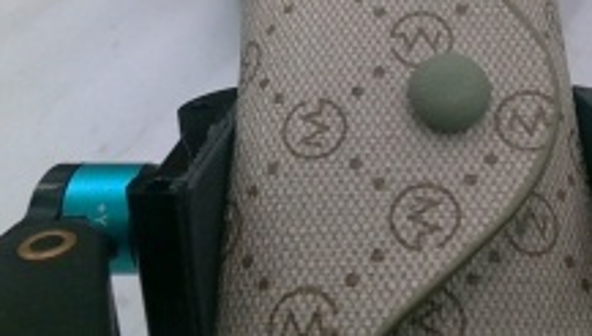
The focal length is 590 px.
- Can you estimate how far the round grey snap located at (448, 91) is from the spot at pixel (154, 113) (metres)?
- 0.214 m.
- Could you estimate how far the spot at pixel (165, 211) is from the camera (metres)?
- 0.072 m.
- Depth reading at the beige monogram key pouch located at (407, 137) (metres)?
- 0.073 m.
- The spot at pixel (364, 72) and the beige monogram key pouch located at (407, 137): distance (metres)?
- 0.011 m.
- camera to the round grey snap located at (448, 91) distance pls
Report lengths in metres.
- 0.072 m.
- Measure the spot at pixel (189, 20) to the spot at pixel (165, 211), straight line. Report lengths in metres.
- 0.243 m.
